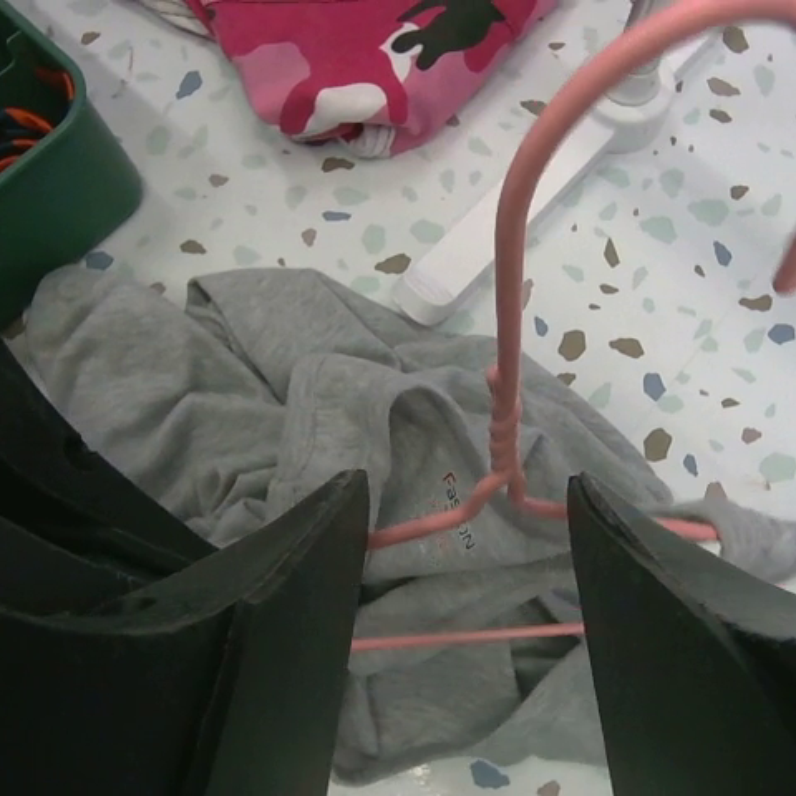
Query: Which way is the grey cloth @ x=234, y=402 from the gripper, left or right?
Result: Left.
Query: Relative to where the hand is now, is the teal bin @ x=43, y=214 left or right?
Result: Left.
Query: what is distance of the grey cloth @ x=234, y=402 to the camera
Result: About 31.5 centimetres.
Query: From the fingertips, how far forward (along the gripper axis) is the teal bin?
Result: About 19.9 centimetres.
